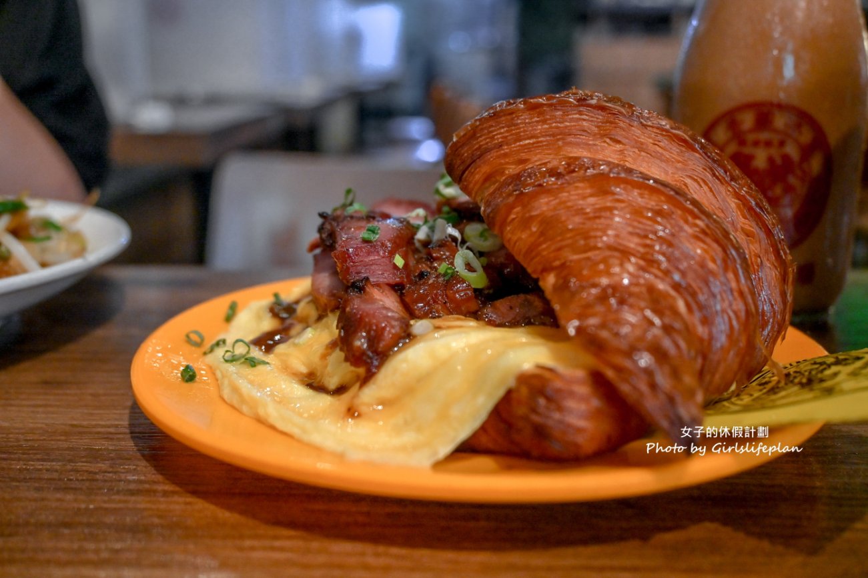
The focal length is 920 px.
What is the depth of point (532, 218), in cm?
32.0
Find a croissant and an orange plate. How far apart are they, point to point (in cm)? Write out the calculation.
Croissant: at (624, 265), depth ≈ 29.6 cm
Orange plate: at (407, 483), depth ≈ 27.3 cm
Offset in the image plane ≈ 9.5 cm
Depth offset = 29.6 - 27.3 = 2.3 cm
Straight-line distance = √(offset in the image plane² + depth offset²) = √(9.5² + 2.3²) = 9.8 cm
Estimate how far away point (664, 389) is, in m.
0.28
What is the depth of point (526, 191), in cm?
32.7
